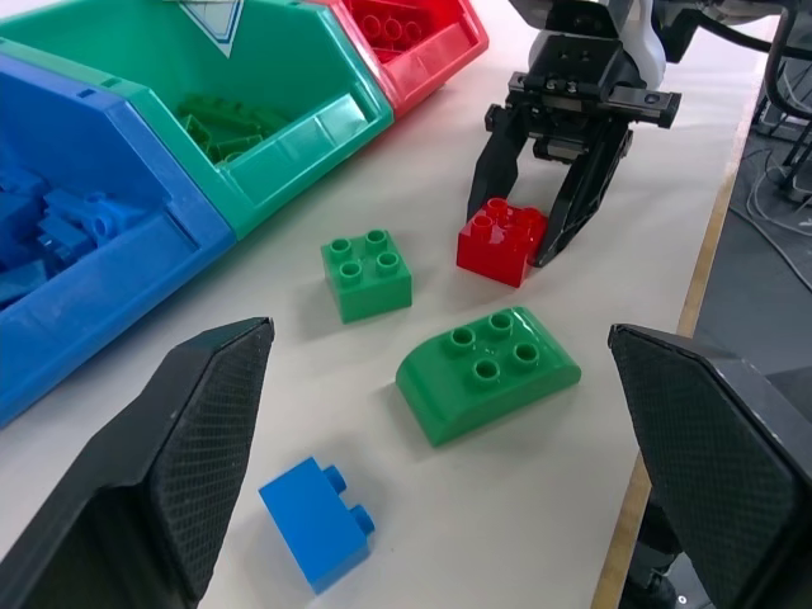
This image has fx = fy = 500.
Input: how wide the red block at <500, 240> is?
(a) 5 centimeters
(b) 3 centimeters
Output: (b) 3 centimeters
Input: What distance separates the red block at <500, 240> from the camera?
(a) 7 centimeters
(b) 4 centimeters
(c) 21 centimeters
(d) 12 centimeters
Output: (c) 21 centimeters
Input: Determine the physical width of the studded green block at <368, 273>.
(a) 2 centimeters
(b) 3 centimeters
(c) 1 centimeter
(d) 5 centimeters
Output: (b) 3 centimeters
